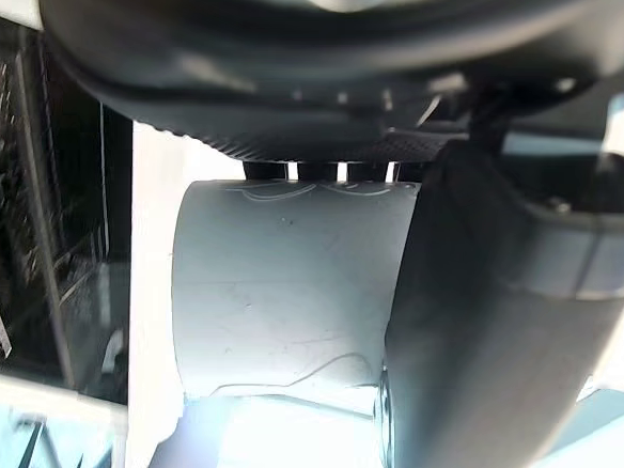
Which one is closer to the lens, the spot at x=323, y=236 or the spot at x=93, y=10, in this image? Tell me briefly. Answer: The spot at x=93, y=10 is closer to the camera.
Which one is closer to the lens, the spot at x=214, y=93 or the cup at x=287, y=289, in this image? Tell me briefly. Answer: The spot at x=214, y=93 is closer to the camera.
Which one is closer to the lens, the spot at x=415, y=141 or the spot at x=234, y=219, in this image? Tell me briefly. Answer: The spot at x=415, y=141 is closer to the camera.
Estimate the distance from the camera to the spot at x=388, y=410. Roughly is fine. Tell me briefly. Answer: It's 0.07 m away.
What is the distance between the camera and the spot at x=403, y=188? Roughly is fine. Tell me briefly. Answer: It's roughly 0.09 m from the lens.
